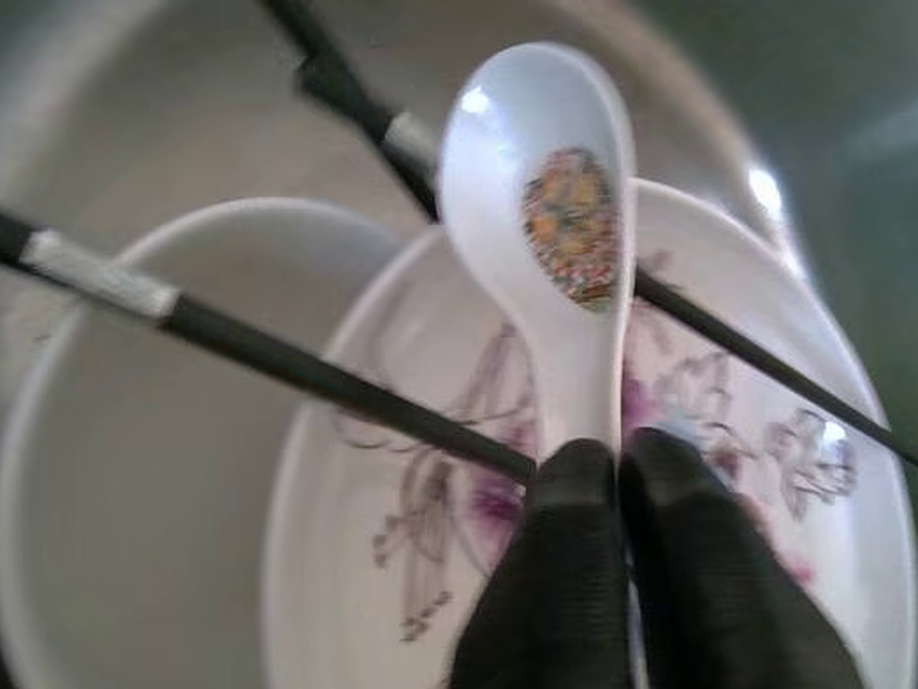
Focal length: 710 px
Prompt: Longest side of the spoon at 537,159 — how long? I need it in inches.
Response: 2.5

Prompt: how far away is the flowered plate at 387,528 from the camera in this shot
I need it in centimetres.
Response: 15.0

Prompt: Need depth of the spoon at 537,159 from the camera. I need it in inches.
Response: 5.6

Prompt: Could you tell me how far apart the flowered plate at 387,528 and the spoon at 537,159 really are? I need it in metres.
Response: 0.082

